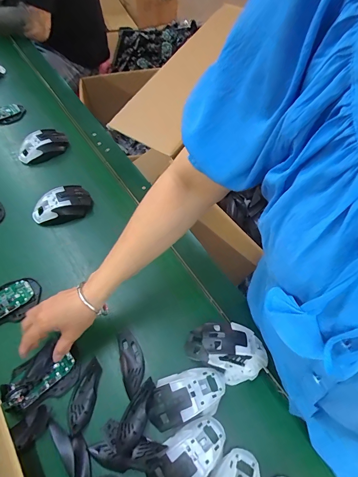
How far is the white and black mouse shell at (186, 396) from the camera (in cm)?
44.3
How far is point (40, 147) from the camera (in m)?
0.713
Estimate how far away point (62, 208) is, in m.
0.612
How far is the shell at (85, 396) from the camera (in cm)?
44.6
